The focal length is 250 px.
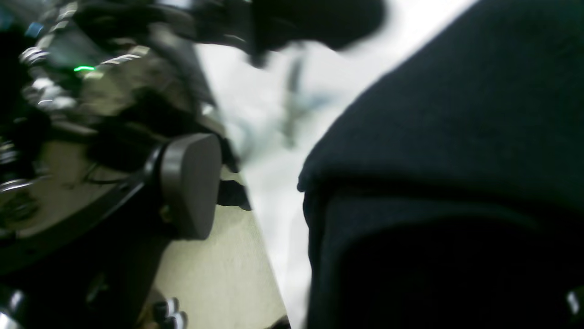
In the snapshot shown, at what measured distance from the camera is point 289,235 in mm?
221
